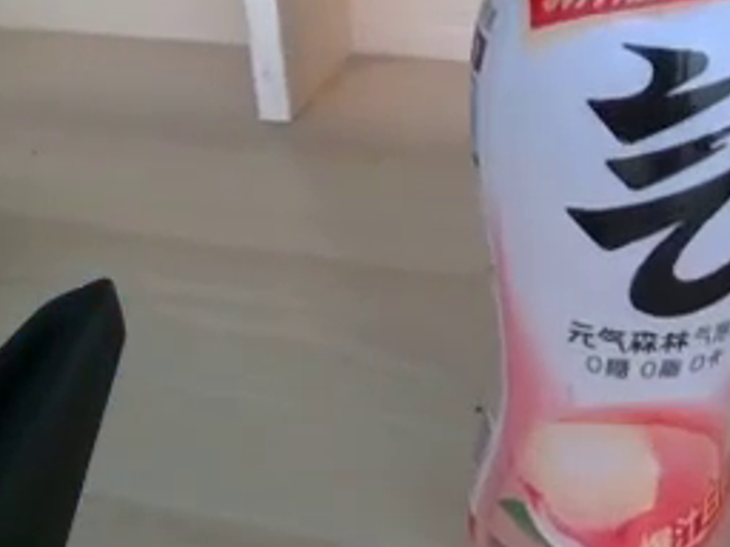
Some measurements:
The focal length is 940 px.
Q1. depth from camera for the surface at 235,405
(A) 14.6 cm (B) 31.7 cm
A1. (B) 31.7 cm

Q2. depth from camera for the surface at 98,514
(A) 44.5 cm (B) 28.1 cm (C) 11.3 cm (D) 17.8 cm
A2. (B) 28.1 cm

Q3. depth from camera for the surface at 568,280
(A) 16.8 cm (B) 10.6 cm
A3. (A) 16.8 cm

Q4. depth from camera for the surface at 454,488
(A) 56.5 cm (B) 27.8 cm (C) 13.7 cm (D) 6.7 cm
A4. (B) 27.8 cm

Q5. depth from camera for the surface at 429,75
(A) 52.3 cm (B) 95.8 cm
A5. (A) 52.3 cm

